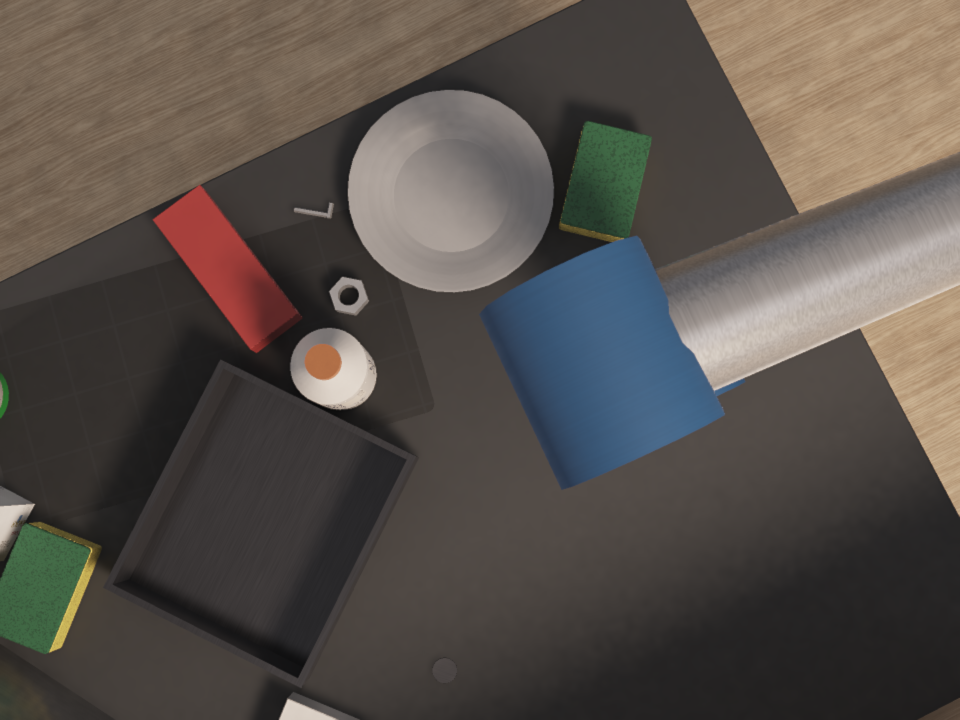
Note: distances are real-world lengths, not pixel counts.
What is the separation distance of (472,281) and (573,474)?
0.60m

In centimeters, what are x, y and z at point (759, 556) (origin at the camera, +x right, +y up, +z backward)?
(26.5, -18.6, -116.6)

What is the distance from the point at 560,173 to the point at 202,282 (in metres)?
0.36

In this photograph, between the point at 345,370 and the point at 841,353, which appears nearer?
the point at 345,370

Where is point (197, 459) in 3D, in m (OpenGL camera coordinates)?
(-0.269, -0.095, -1.170)

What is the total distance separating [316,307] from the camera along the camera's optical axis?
118.7 cm

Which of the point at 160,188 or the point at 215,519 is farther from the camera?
the point at 160,188

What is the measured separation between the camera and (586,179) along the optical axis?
1.16 metres

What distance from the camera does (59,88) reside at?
2.05 metres

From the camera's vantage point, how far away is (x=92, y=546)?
114.3 centimetres

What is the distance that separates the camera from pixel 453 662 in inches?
45.45

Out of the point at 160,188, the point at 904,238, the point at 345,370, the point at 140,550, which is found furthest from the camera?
the point at 160,188

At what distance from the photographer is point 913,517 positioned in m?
1.17

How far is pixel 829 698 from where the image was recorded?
1153 mm

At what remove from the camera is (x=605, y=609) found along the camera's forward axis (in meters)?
1.16

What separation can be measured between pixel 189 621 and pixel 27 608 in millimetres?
151

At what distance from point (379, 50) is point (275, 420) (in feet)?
3.46
